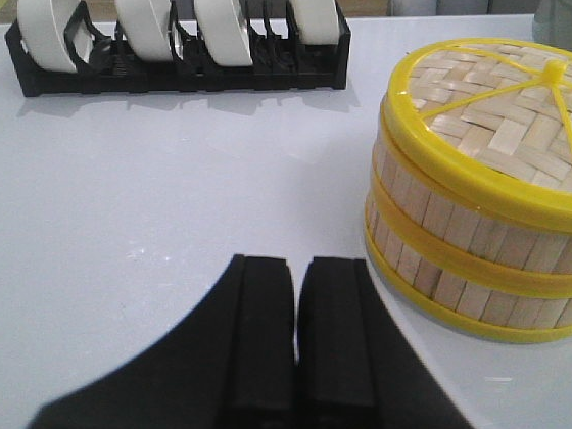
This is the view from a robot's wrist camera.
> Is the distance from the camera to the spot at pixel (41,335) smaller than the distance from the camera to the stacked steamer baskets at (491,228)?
No
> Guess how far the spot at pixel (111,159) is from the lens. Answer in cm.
The estimated depth of the spot at pixel (111,159) from the camera is 53.2 cm.
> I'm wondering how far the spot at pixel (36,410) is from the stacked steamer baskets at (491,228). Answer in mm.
The actual distance between the stacked steamer baskets at (491,228) and the spot at pixel (36,410) is close to 315 mm.
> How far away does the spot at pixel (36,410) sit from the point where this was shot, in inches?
The estimated depth of the spot at pixel (36,410) from the camera is 13.4 in.
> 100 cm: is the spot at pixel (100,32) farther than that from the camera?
No
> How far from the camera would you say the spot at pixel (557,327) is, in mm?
The spot at pixel (557,327) sits 373 mm from the camera.
